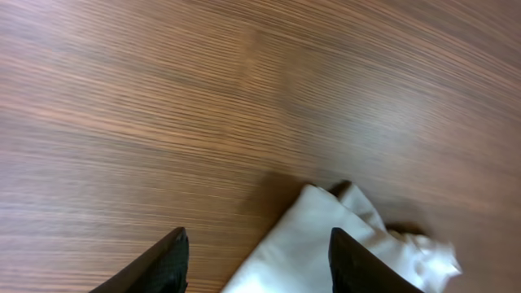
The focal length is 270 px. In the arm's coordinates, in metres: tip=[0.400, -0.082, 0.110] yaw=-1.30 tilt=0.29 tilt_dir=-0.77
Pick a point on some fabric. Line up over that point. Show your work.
Fabric: pixel (285, 268)
Where the gripper would land: (220, 143)
Gap right in the image ~ 0.051 m
Gap up in the image ~ -0.114 m
Image right, in the arm's axes = (cos(yaw), sin(yaw)) = (cos(-1.30), sin(-1.30)) = (0.267, -0.964)
Image up, in the arm's axes = (-sin(yaw), cos(yaw)) = (0.964, 0.267)
Move = gap right * image right + gap up * image up = 0.051 * (0.267, -0.964) + (-0.114) * (0.964, 0.267) = (-0.096, -0.080) m
Goal = tip + move = (0.400, -0.082) + (-0.096, -0.080) = (0.304, -0.162) m
Length of the move = sqrt((-0.096)**2 + (-0.080)**2) = 0.125 m
Lined up before moving (within 0.02 m)? 0.125 >= 0.02, so no
